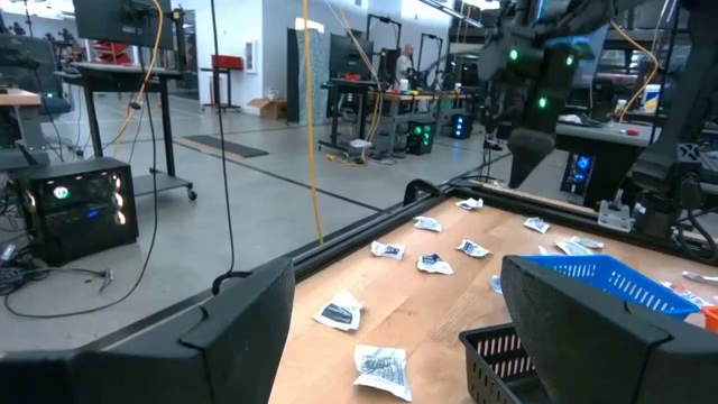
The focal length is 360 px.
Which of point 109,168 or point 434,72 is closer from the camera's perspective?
point 109,168

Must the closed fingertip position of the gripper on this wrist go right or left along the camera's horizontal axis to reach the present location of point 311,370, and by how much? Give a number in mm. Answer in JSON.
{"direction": "left", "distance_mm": 53}

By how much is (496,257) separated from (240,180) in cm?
266.8

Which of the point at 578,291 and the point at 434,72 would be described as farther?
the point at 434,72

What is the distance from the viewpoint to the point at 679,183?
1.916 ft

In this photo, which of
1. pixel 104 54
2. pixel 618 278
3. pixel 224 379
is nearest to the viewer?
pixel 224 379

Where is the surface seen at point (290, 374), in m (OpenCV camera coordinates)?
(-0.060, 0.140, 0.300)

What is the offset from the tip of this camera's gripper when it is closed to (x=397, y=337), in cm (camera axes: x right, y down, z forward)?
(2.5, 10.9, 24.4)

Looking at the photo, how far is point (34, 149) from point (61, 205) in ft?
1.314

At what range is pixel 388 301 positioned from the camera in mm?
409

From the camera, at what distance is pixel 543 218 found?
28.73 inches

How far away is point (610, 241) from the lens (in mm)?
647

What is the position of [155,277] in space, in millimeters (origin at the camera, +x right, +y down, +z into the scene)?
(-941, 329, 1641)

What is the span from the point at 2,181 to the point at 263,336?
260.1 cm

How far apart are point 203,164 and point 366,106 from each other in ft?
5.876

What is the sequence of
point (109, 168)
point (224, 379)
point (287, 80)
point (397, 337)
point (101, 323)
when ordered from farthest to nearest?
point (287, 80), point (109, 168), point (101, 323), point (397, 337), point (224, 379)

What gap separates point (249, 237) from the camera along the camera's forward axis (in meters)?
2.027

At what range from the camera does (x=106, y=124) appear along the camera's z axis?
3475 millimetres

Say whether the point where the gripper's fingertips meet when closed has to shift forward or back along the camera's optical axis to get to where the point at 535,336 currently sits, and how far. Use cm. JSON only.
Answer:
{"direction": "back", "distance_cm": 2.2}

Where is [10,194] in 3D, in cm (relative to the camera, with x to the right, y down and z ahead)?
(-179.9, -5.5, 184.0)

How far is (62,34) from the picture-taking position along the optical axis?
11.471 ft

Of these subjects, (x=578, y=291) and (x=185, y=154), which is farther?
(x=185, y=154)

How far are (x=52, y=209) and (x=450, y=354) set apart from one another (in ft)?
6.409

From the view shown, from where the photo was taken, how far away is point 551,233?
2.156ft

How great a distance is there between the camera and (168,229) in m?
2.078

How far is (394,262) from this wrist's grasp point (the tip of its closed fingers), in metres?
0.393

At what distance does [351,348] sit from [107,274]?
5.682ft
